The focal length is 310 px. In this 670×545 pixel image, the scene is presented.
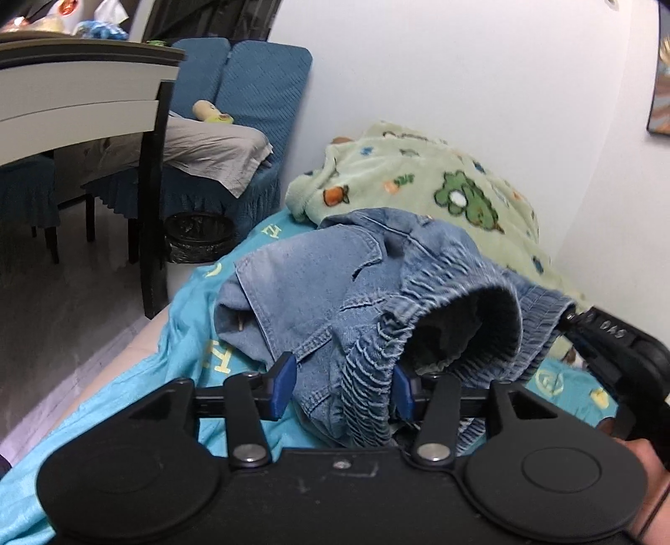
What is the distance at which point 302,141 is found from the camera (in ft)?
3.622

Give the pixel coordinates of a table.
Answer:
(84, 97)

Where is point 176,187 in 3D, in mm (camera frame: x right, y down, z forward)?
(-496, -298, 792)

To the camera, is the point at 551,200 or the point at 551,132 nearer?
the point at 551,132

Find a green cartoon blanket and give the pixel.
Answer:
(440, 193)

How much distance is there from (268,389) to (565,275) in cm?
128.6

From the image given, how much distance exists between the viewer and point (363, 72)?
3.073 feet

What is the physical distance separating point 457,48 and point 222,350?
1.191 m

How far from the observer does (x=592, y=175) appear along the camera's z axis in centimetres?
91.0

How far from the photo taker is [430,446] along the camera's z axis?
0.201 ft

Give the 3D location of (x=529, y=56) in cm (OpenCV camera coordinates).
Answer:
(69.7, -86.4, 75.9)

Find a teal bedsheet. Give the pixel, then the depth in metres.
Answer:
[126, 390], 0.236 metres

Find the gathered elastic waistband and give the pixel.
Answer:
(369, 361)

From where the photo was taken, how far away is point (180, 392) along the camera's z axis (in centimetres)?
8.4

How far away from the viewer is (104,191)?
785 millimetres

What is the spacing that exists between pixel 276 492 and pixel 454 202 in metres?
0.680

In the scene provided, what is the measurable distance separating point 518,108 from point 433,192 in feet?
2.253

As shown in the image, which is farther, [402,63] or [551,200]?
[551,200]

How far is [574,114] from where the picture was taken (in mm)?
817

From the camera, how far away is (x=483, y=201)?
66.1 cm

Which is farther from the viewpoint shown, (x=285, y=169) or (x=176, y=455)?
(x=285, y=169)
